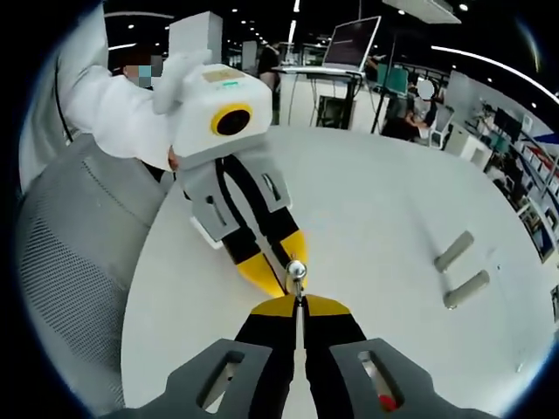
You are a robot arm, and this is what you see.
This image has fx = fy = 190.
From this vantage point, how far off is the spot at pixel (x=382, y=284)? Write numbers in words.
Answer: seventeen centimetres
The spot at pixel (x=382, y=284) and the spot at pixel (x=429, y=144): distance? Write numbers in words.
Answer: two hundred forty-two centimetres
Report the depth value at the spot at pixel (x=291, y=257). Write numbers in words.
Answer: fourteen centimetres
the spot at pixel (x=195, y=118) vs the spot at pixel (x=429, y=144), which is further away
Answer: the spot at pixel (x=429, y=144)
